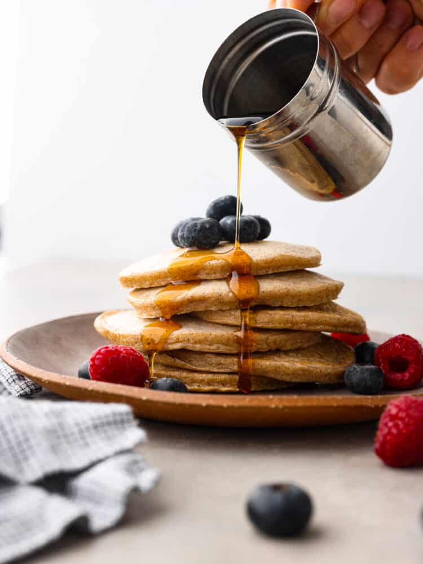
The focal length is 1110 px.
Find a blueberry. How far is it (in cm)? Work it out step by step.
Position in the image: (280, 509)
Edges: (247, 505), (311, 514)
Span in the image = √((311 - 247)² + (514 - 505)²) = 65 px
Actual span ≈ 1.8 cm
Distance from the camera = focal length · actual span / span in the image = 1110 · 1.8 / 65 = 30.7 cm
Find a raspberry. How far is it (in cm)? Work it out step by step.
Position in the image: (119, 366)
Edges: (89, 360), (148, 371)
Span in the image = √((148 - 89)² + (371 - 360)²) = 60 px
Actual span ≈ 2.2 cm
Distance from the camera = focal length · actual span / span in the image = 1110 · 2.2 / 60 = 40.7 cm
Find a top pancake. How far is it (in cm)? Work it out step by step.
Position in the image: (217, 264)
Edges: (119, 276), (318, 252)
Span in the image = √((318 - 119)² + (276 - 252)²) = 200 px
Actual span ≈ 7.8 cm
Distance from the camera = focal length · actual span / span in the image = 1110 · 7.8 / 200 = 43.3 cm
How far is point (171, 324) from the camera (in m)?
0.423
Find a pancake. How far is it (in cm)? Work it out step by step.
Position in the image: (195, 334)
Edges: (94, 325), (319, 340)
Span in the image = √((319 - 94)² + (340 - 325)²) = 225 px
Actual span ≈ 8.6 cm
Distance from the camera = focal length · actual span / span in the image = 1110 · 8.6 / 225 = 42.4 cm
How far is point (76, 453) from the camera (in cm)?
32.4
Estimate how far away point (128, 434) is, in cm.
33.0
